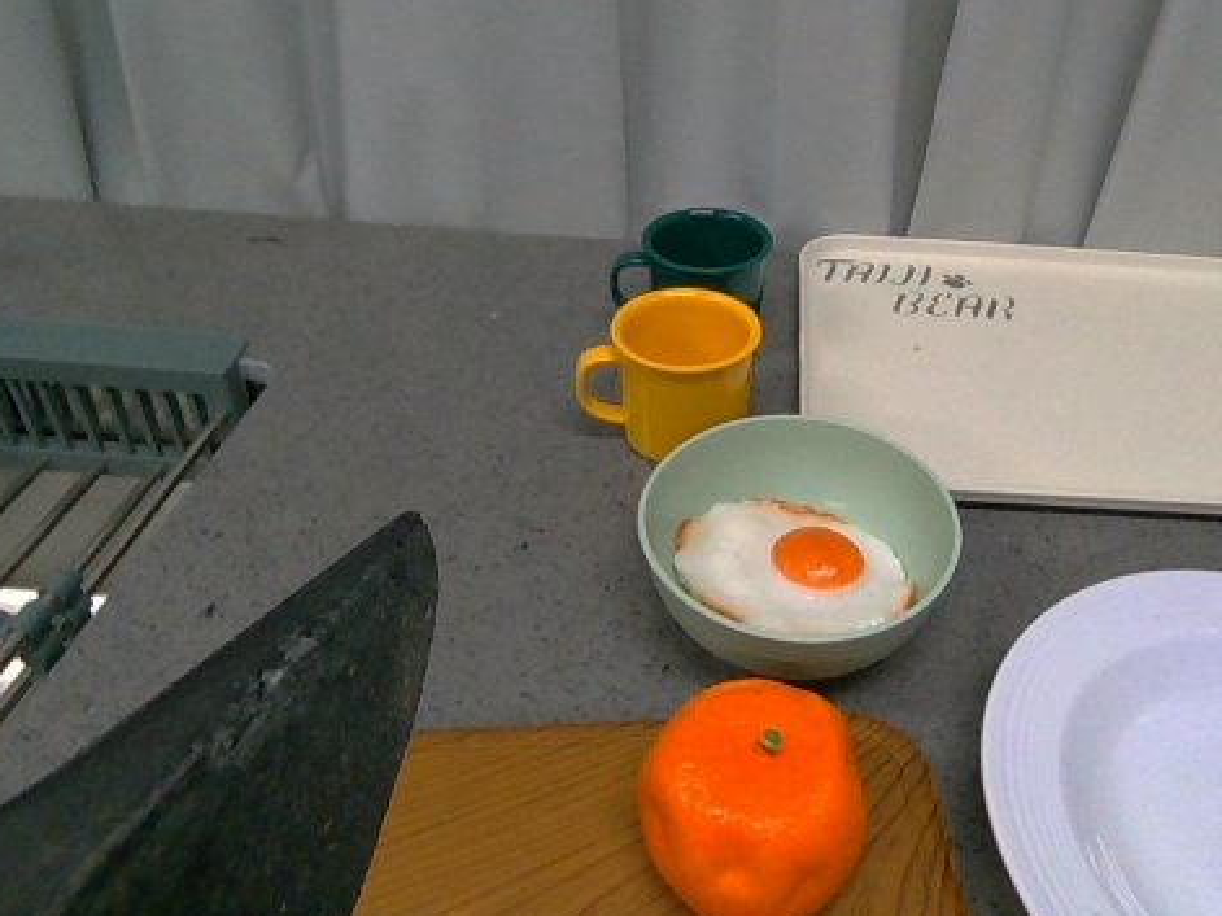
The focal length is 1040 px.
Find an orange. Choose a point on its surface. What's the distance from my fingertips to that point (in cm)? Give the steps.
Where the fingertips would meet: at (868, 551), depth ≈ 10.2 cm
Orange: at (751, 787), depth ≈ 31.4 cm
Ahead = object depth − fingertip depth = 31.4 − 10.2 = 21.2 cm
Right of the fingertips ≈ -1.4 cm
Down from the fingertips ≈ 11.1 cm
Total distance = √(ahead² + right² + down²) = √(21.2² + (-1.4)² + 11.1²) = 24.0 cm
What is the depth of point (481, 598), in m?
0.463
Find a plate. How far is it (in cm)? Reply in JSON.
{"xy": [1171, 790], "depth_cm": 39.3}
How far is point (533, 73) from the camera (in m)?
0.692
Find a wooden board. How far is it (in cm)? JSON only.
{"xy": [509, 860], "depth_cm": 34.8}
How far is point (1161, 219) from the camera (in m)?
0.724
